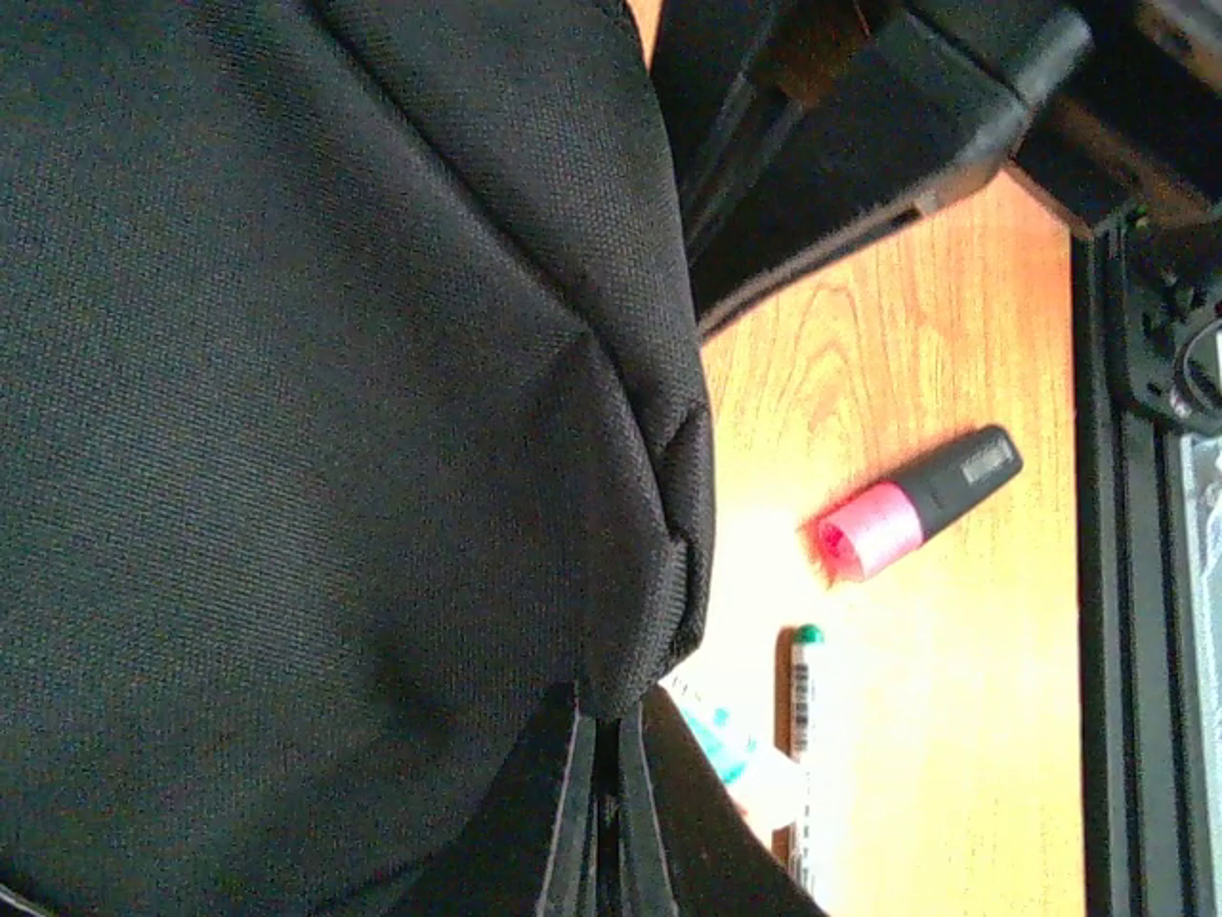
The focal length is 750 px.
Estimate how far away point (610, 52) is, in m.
0.09
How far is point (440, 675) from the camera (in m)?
0.12
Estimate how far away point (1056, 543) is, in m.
0.32
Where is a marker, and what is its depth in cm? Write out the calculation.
Pixel: (898, 514)
Endpoints: (901, 471), (937, 531)
Apparent span = √((937 - 901)² + (531 - 471)²) = 70 px
True span ≈ 2.6 cm
Depth = focal length × true span / apparent span = 750 × 2.6 / 70 = 27.9 cm
